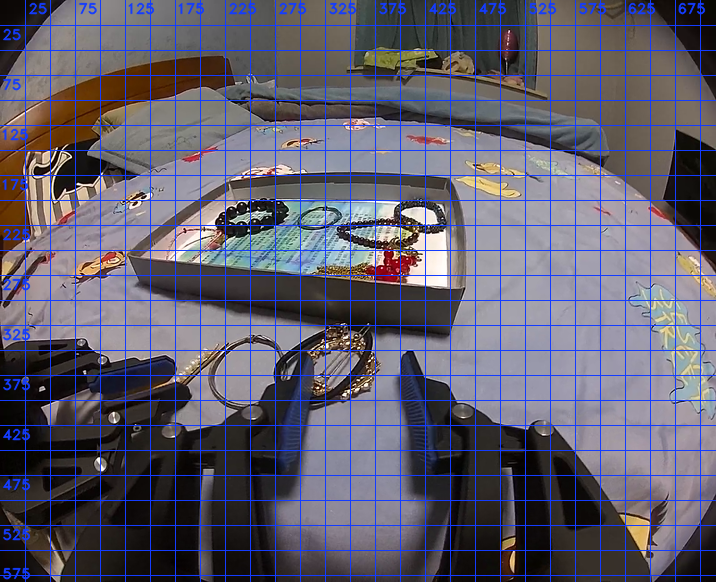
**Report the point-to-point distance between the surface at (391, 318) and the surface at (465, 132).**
0.949m

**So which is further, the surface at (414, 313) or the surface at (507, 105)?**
The surface at (507, 105)

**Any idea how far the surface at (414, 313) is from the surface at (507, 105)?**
1.186m

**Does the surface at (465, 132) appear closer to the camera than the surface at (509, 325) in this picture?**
No

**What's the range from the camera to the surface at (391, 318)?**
0.155m

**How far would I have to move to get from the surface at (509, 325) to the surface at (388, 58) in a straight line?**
2.296m

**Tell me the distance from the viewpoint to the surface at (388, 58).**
1.528m

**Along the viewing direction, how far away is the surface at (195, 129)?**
0.734m

